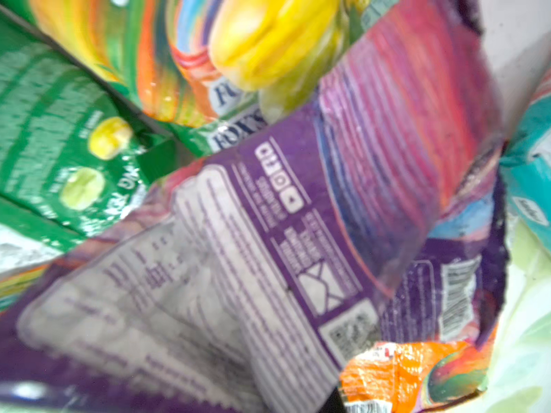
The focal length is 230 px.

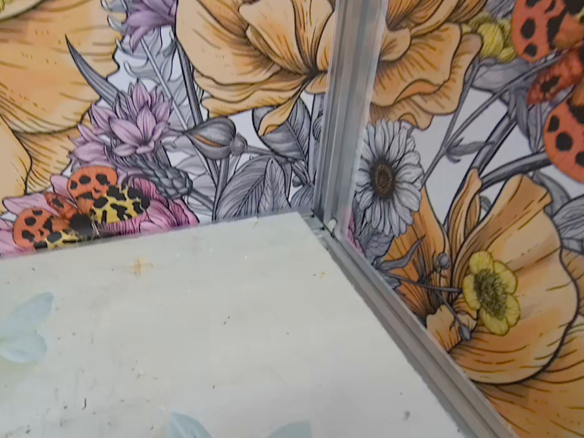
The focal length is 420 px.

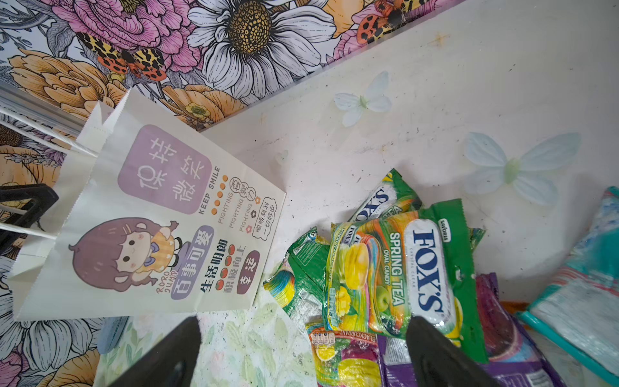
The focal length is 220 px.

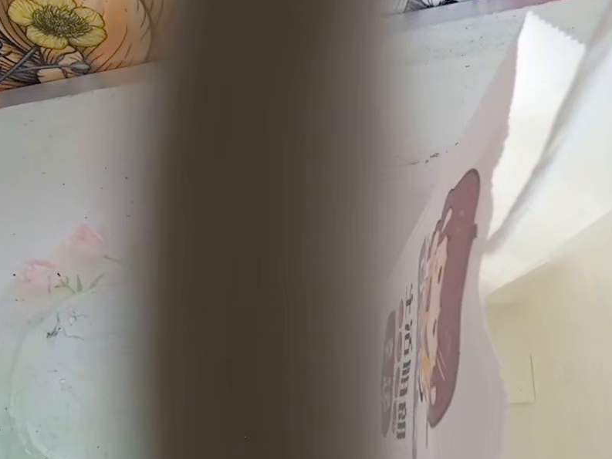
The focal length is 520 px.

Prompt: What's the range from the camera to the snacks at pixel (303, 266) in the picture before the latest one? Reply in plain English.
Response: 32.5 centimeters, roughly.

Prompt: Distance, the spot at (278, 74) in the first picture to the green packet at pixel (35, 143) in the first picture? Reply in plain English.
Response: They're about 9.3 centimeters apart.

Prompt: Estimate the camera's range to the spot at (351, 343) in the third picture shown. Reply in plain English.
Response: Roughly 25.8 centimeters from the viewpoint.

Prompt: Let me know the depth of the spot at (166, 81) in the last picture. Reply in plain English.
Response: About 45.9 centimeters from the camera.

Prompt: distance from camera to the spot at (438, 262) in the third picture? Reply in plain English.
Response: Roughly 21.4 centimeters.

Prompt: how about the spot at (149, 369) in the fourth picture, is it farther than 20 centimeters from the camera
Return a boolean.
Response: true

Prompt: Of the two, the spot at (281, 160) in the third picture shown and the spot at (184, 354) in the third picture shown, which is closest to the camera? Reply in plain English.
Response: The spot at (184, 354) in the third picture shown, I think.

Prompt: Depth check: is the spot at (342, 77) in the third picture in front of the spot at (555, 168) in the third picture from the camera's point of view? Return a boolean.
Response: false

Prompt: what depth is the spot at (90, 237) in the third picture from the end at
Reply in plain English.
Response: The depth is 47.0 centimeters.

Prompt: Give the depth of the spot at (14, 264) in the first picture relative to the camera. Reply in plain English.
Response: It's about 10.4 centimeters away.

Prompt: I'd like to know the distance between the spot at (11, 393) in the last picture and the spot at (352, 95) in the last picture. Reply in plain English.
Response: My estimate is 31.7 centimeters.

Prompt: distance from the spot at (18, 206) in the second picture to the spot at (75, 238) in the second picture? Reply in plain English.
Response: Best guess: 6.9 centimeters.

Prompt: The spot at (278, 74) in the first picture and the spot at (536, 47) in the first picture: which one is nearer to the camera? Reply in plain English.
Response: The nearer one is the spot at (278, 74) in the first picture.

